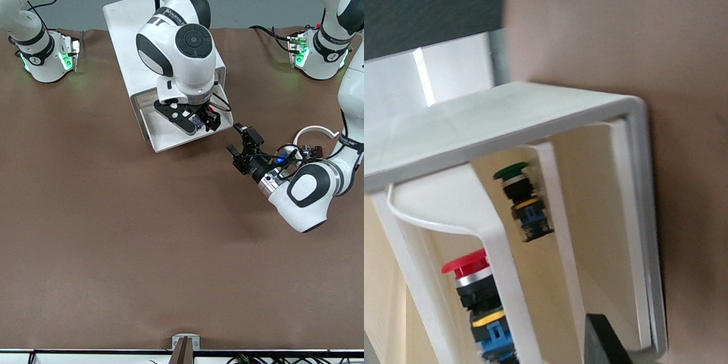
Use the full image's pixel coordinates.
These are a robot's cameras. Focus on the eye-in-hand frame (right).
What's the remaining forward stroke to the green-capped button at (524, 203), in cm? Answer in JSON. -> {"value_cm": 21.4}
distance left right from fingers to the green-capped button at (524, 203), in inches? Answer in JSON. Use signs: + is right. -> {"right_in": 1.5}
